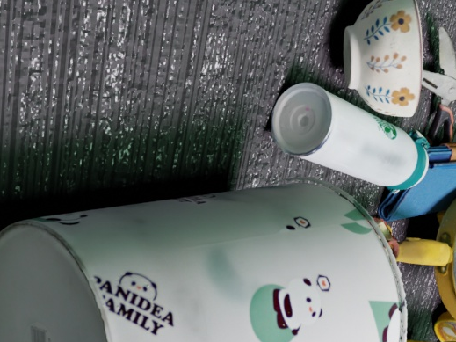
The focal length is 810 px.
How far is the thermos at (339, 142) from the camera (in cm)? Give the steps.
Edges: (273, 107), (427, 169)
Physical size parallel to the image plane ≈ 16.7 cm
Size in pixels = √((427 − 273)² + (169 − 107)²) = 166 px
Distance from the camera = focal length × physical size / size in pixels = 810 × 16.7 / 166 = 81.5 cm
